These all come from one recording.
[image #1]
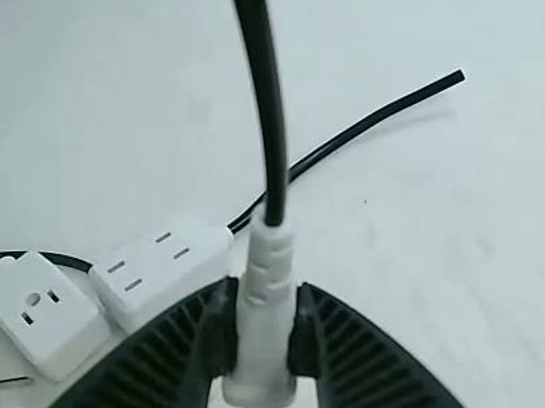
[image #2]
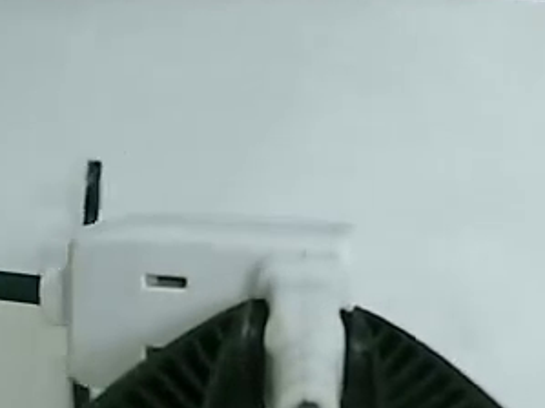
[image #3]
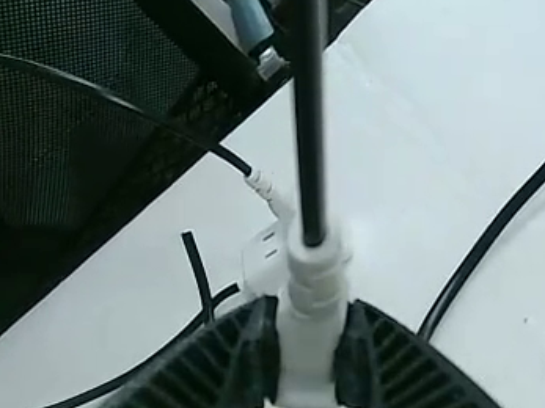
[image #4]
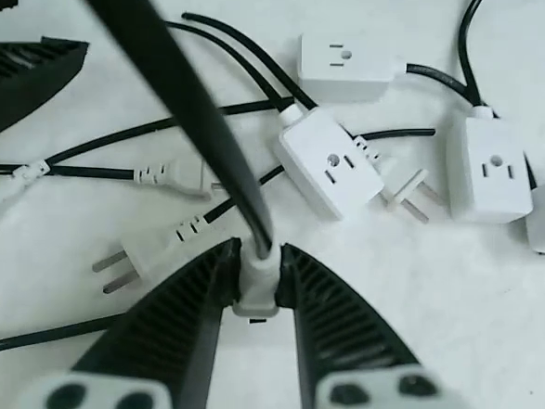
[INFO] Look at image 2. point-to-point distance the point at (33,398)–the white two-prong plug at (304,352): 6.7 inches
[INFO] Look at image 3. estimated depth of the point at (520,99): 12.5 inches
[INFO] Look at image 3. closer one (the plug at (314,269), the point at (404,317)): the plug at (314,269)
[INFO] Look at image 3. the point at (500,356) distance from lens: 9.7 inches
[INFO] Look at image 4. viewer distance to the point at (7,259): 7.9 inches
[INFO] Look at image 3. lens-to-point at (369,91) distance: 15.6 inches
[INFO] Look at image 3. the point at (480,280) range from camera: 10.7 inches
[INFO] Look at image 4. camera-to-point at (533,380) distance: 7.3 inches
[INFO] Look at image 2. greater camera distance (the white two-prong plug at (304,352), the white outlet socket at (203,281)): the white outlet socket
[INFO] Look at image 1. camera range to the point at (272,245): 4.6 inches
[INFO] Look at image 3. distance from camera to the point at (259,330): 4.9 inches
